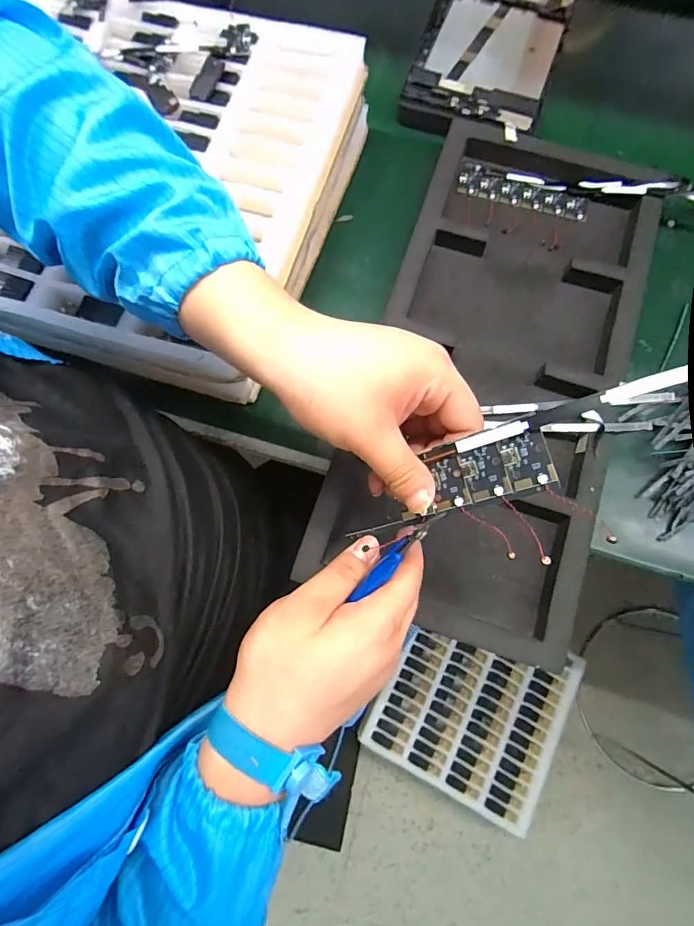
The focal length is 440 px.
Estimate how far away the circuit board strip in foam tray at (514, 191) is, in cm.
44.9
